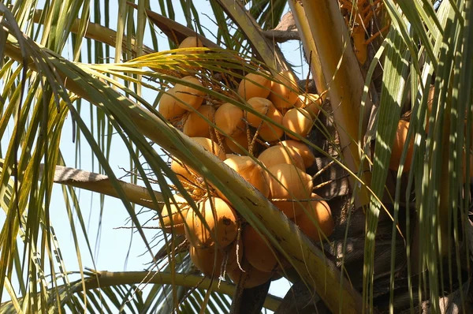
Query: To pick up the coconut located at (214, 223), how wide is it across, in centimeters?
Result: 17.3 cm.
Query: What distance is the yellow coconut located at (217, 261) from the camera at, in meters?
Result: 3.689 m.
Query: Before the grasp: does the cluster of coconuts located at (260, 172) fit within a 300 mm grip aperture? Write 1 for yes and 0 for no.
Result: 0
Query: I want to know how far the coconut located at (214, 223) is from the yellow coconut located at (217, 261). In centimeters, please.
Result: 35.5 cm.
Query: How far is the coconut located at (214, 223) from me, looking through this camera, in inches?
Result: 132.5 in.
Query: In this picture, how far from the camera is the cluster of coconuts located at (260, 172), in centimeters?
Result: 354.1 cm.
